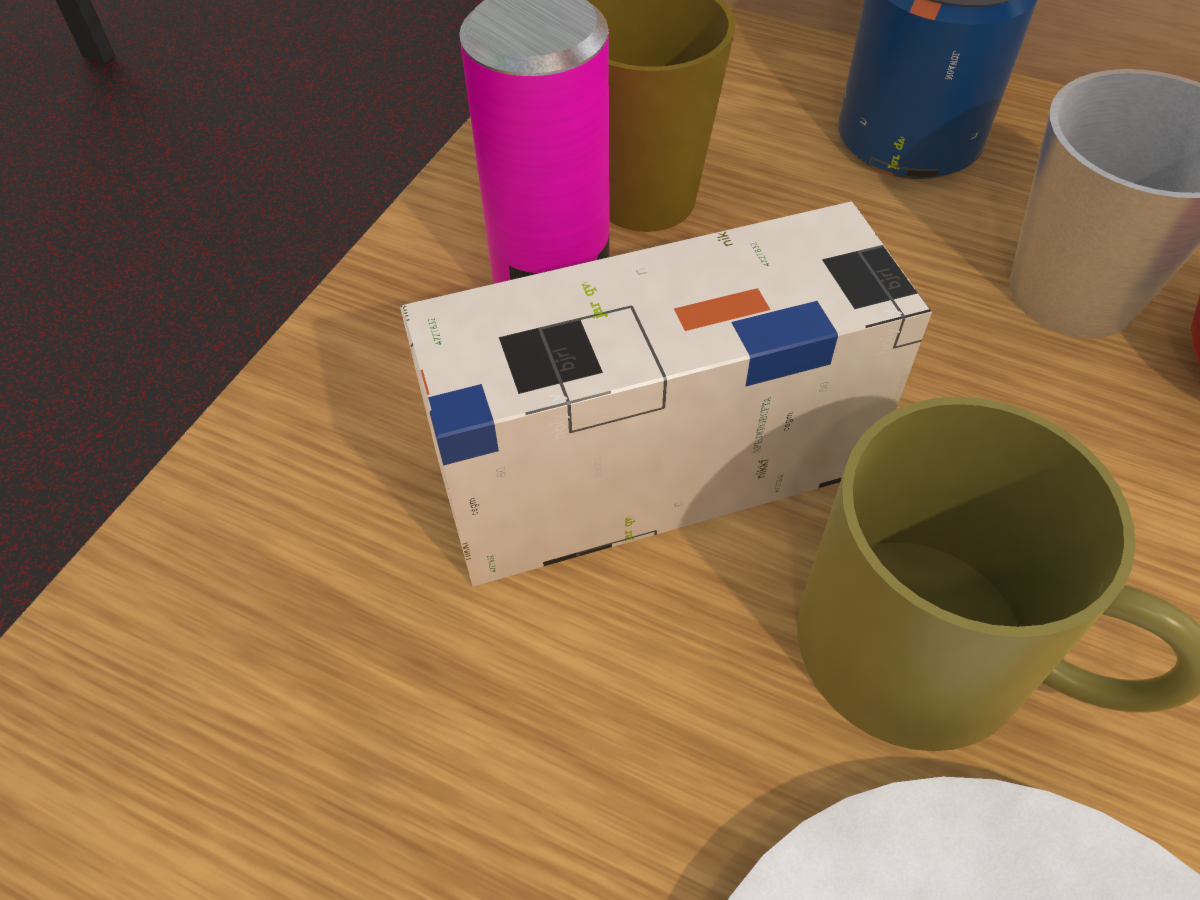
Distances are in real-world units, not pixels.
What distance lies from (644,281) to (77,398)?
58.70 inches

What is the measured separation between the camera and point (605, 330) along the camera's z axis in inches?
12.40

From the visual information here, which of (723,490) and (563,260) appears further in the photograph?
(563,260)

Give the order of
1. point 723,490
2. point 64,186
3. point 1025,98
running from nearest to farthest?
point 723,490 → point 1025,98 → point 64,186

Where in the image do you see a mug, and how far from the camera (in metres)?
(980,554), 0.356 metres

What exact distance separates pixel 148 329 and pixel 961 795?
1.63m

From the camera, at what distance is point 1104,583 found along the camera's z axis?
0.28m

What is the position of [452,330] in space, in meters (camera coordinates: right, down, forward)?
(-0.047, -0.038, 0.316)

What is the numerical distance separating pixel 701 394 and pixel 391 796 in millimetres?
165

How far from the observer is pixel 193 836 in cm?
31.4

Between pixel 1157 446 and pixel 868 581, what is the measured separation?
20.0 cm

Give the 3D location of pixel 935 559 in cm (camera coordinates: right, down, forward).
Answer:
(12.5, 4.1, 36.6)

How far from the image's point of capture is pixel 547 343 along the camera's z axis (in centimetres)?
31.2

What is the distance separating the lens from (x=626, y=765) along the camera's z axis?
32.6 cm

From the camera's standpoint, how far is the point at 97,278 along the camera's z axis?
171.8 centimetres

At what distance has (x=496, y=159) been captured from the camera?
14.57 inches

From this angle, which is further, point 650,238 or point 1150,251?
point 650,238

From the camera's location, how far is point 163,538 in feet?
1.25
